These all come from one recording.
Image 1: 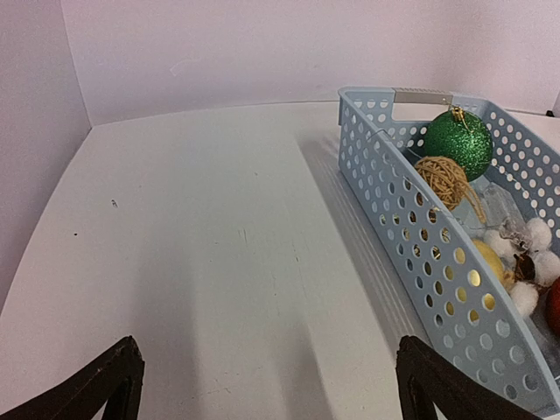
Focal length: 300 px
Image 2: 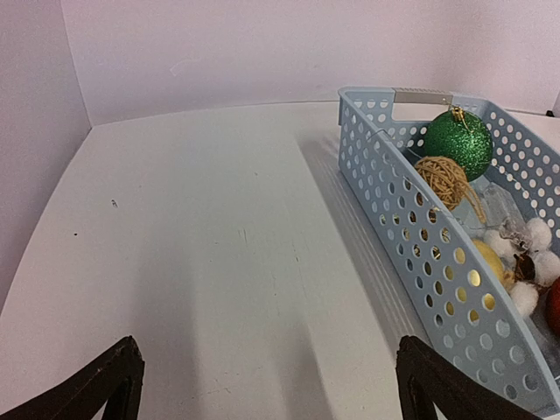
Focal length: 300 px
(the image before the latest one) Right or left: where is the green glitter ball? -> right
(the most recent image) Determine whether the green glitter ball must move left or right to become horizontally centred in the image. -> left
